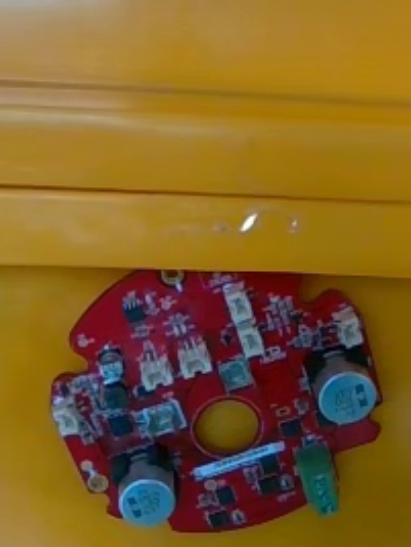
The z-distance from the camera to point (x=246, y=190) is 16.1 centimetres.
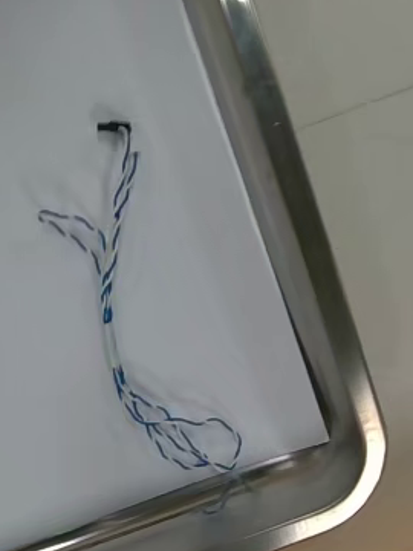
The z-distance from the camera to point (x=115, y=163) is 25.3 centimetres.
